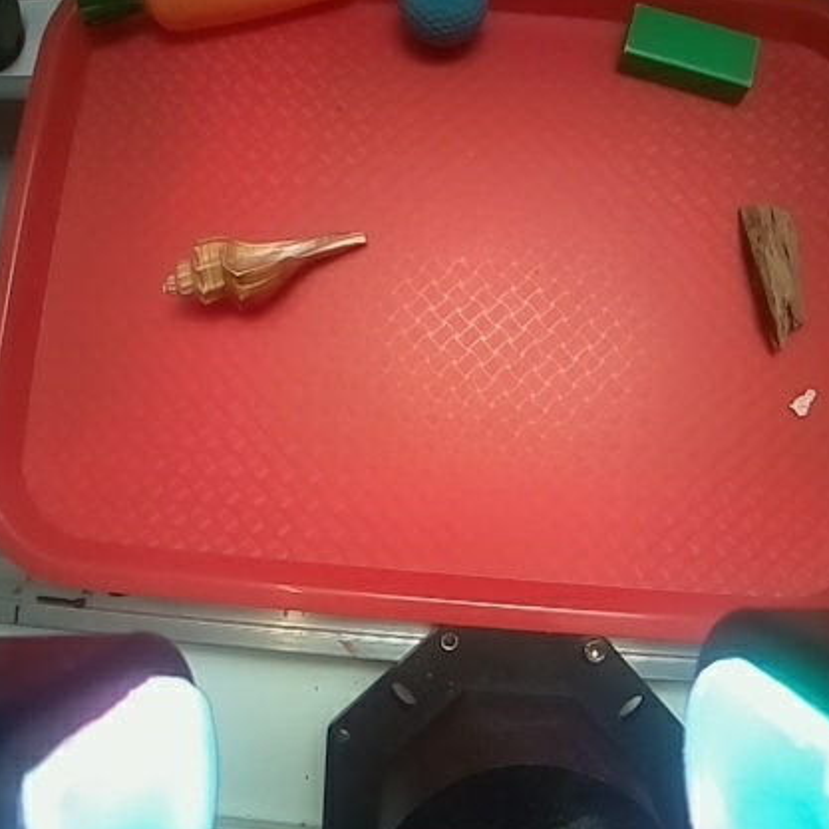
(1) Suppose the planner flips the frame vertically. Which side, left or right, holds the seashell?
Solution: left
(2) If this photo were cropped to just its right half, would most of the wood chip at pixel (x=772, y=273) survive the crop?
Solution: yes
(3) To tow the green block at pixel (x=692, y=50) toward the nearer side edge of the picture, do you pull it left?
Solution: no
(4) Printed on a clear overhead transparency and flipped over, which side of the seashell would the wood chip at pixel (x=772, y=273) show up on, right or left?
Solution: left
